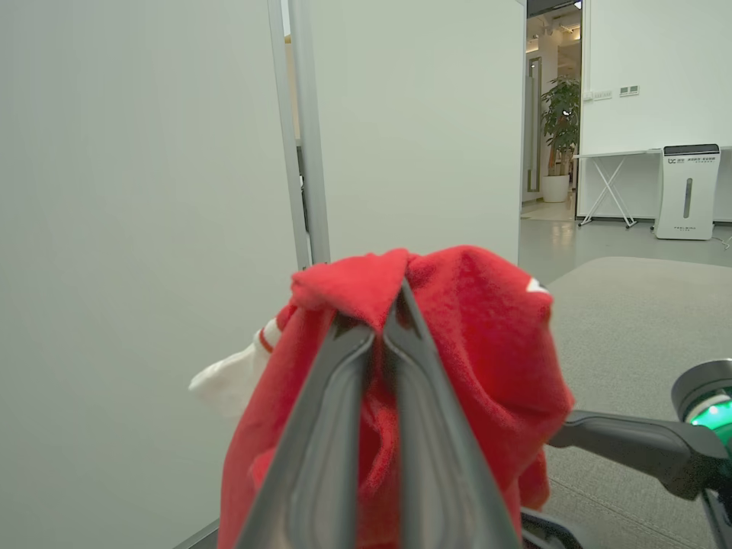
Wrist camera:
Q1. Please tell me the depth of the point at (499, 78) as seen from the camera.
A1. I'd say 1105 millimeters.

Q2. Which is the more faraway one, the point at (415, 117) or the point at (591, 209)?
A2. The farther one is the point at (591, 209).

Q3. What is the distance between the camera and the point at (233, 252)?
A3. It's 626 millimeters away.

